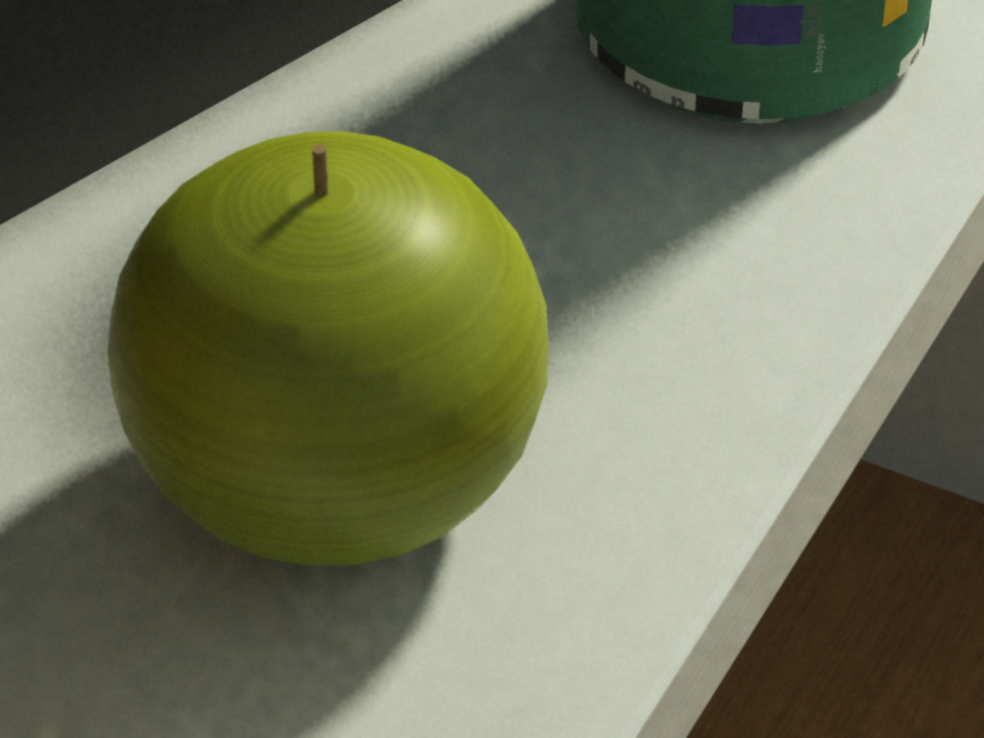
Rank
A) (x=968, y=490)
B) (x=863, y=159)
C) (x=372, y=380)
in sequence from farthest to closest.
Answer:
(x=968, y=490) → (x=863, y=159) → (x=372, y=380)

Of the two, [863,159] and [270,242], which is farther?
[863,159]

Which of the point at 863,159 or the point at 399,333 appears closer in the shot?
the point at 399,333

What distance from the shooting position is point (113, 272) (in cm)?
63.4

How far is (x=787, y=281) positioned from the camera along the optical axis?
0.63m

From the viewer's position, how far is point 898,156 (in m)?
0.66

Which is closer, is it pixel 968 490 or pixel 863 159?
pixel 863 159

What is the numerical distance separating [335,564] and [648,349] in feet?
0.32

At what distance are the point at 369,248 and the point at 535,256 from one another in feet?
0.38

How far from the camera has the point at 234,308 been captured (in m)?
0.52

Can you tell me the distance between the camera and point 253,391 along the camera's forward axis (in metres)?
0.52

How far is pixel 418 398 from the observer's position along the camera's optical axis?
1.722ft

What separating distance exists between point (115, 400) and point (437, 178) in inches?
2.88

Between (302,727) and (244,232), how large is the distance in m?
0.09

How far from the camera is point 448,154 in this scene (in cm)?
66.3

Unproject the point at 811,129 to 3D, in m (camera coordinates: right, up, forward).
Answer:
(0.072, 0.054, 0.669)

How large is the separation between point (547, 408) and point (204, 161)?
0.356 feet

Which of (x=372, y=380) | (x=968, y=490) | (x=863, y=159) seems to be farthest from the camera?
(x=968, y=490)

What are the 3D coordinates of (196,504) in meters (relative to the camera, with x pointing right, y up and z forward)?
(-0.054, -0.025, 0.542)

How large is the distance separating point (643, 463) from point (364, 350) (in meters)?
0.09

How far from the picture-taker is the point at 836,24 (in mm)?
647

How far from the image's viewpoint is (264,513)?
21.04 inches

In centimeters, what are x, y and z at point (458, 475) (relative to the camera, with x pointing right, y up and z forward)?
(-0.6, -1.9, 53.7)
